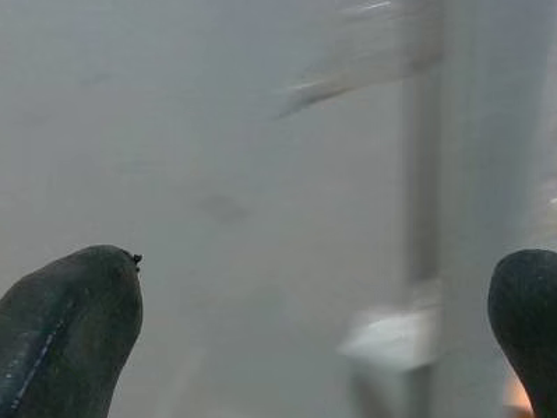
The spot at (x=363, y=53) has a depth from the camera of 0.19 m.
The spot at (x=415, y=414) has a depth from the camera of 0.30 m.
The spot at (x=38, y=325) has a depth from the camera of 0.07 m.
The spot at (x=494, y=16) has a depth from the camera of 0.17 m.
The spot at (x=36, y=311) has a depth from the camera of 0.07 m.
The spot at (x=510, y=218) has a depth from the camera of 0.21 m.
